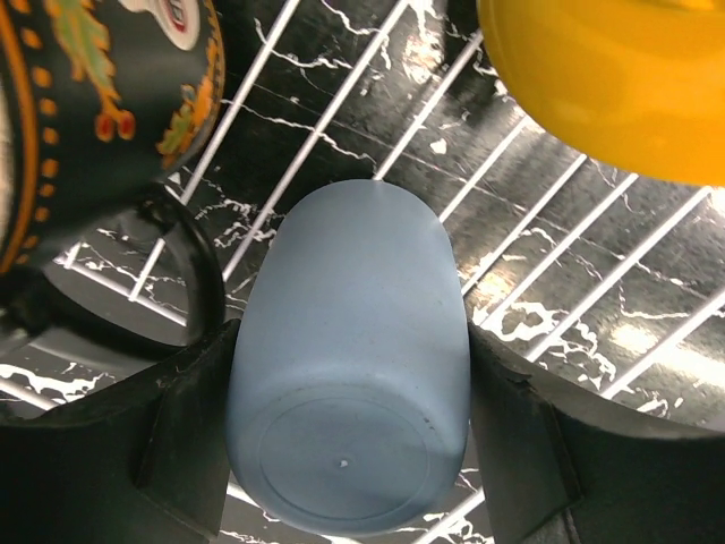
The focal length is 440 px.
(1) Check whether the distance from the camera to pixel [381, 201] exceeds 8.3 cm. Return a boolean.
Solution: true
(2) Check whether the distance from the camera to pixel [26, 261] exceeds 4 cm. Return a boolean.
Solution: true
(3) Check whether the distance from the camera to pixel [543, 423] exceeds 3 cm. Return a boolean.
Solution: true
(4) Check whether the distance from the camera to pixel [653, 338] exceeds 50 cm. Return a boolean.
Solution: false
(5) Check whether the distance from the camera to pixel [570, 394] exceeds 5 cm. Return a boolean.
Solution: true
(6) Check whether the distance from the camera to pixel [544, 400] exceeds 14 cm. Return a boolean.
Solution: false
